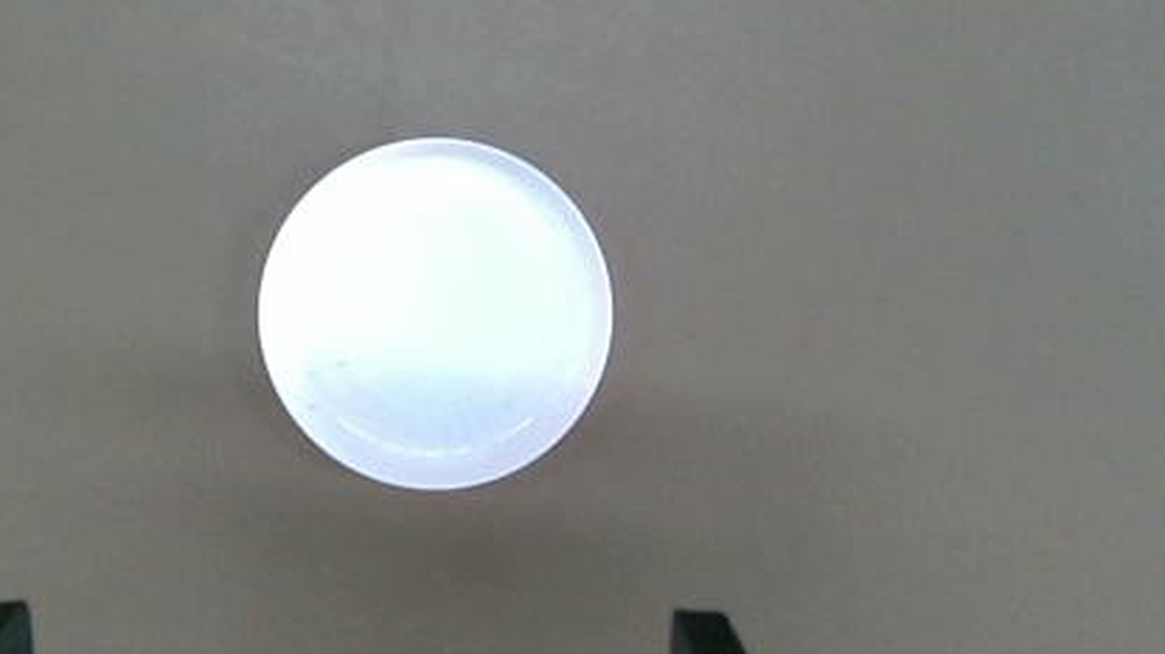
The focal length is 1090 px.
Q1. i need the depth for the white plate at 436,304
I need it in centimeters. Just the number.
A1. 57.8

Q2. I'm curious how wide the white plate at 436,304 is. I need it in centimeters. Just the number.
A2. 18.3

